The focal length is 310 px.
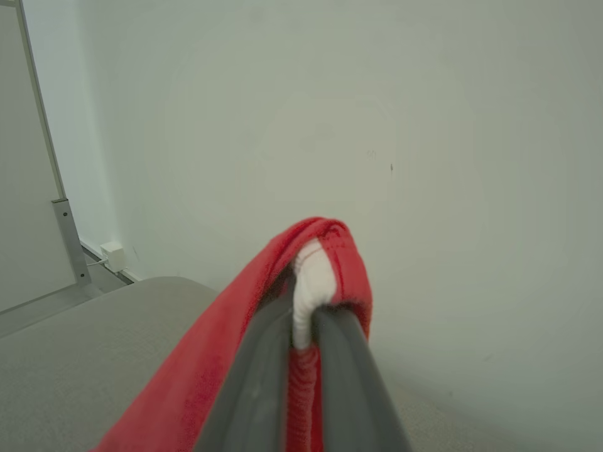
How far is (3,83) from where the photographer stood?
32.43 inches

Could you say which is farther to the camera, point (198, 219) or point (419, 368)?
point (198, 219)

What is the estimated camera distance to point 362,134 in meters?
0.474

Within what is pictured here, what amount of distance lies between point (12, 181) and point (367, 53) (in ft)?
3.258

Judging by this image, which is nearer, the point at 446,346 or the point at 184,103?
the point at 446,346

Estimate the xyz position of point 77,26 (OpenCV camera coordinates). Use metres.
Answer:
(-0.630, -0.563, 0.904)

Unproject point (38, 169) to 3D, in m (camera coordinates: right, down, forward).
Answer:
(-0.756, -0.161, 0.909)

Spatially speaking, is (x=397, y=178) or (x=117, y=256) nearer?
(x=397, y=178)

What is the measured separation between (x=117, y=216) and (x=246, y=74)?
762mm

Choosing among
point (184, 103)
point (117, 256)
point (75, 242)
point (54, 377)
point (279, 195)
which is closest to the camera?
point (54, 377)

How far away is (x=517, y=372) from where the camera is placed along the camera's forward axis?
386 millimetres

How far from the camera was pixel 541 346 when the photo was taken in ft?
1.195

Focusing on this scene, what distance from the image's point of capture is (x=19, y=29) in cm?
80.1

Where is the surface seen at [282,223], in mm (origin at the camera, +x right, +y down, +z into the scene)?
(-37, -5, 612)

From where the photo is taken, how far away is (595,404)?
0.333 m

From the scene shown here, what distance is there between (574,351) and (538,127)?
27.5cm

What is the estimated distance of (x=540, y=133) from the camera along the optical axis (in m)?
0.333

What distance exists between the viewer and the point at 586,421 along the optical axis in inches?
13.45

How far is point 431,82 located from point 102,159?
3.471 feet

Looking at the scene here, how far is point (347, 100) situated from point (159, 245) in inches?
28.99

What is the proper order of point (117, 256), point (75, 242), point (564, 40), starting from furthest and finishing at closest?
point (117, 256) > point (75, 242) > point (564, 40)

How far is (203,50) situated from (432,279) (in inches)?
24.61

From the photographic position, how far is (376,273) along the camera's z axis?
0.499 meters
